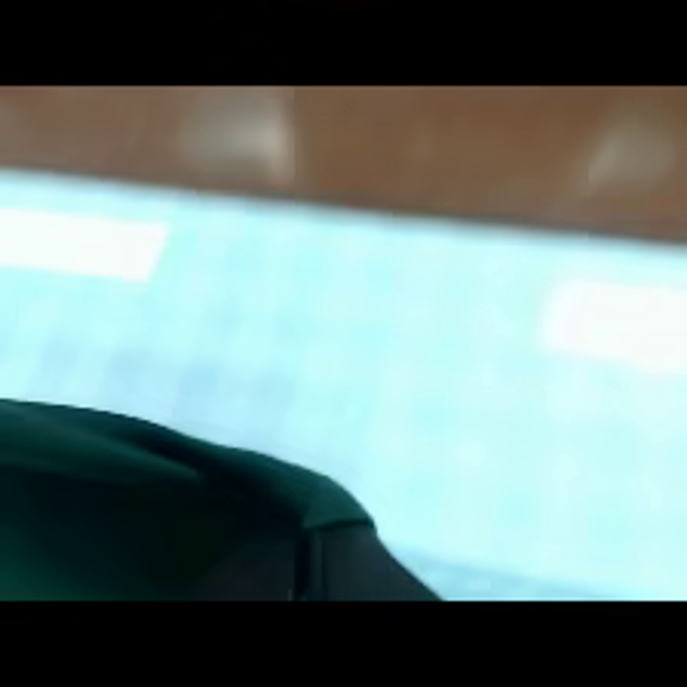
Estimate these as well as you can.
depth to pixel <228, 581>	0.14 m
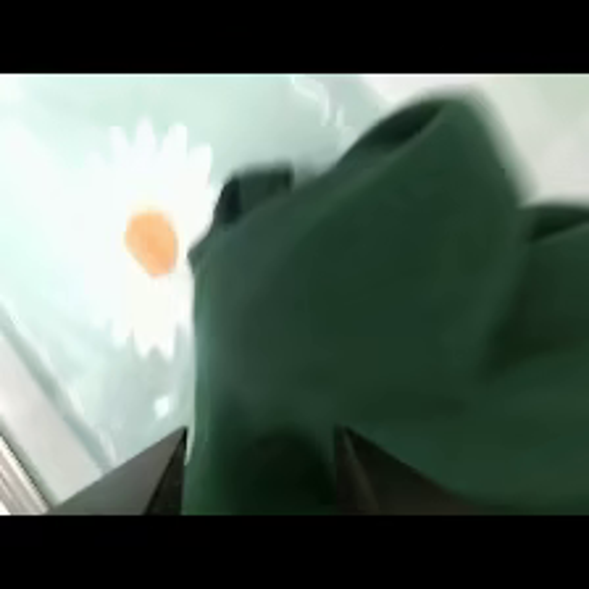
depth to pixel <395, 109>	0.26 m
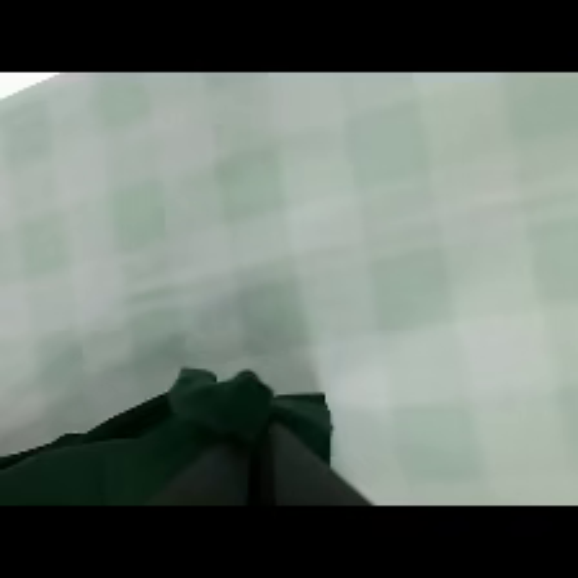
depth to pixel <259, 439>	0.18 m
